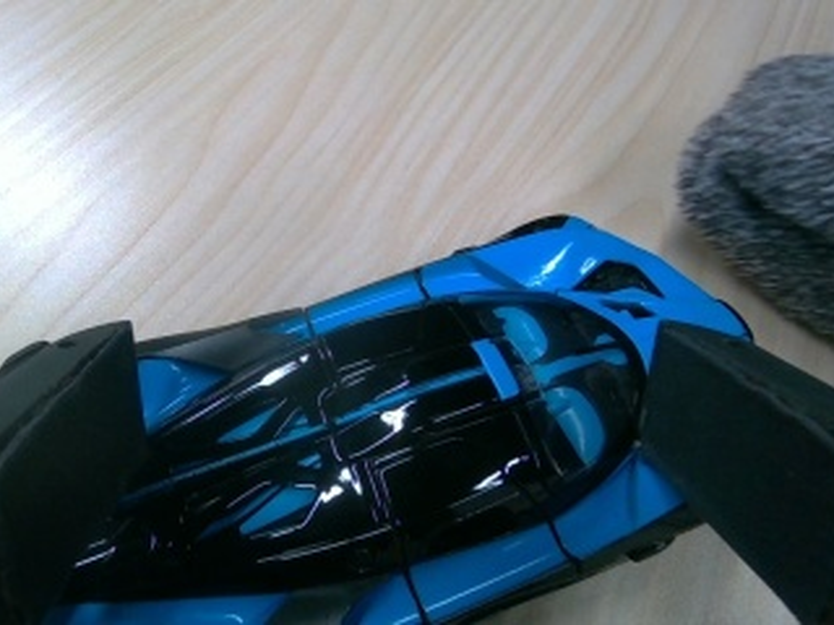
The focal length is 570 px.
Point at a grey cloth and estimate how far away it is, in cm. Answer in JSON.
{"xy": [801, 222], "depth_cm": 12.3}
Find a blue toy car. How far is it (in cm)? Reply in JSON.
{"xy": [410, 444], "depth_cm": 8.8}
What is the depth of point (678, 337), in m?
0.079
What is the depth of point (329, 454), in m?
0.088
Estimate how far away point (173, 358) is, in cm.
10.4
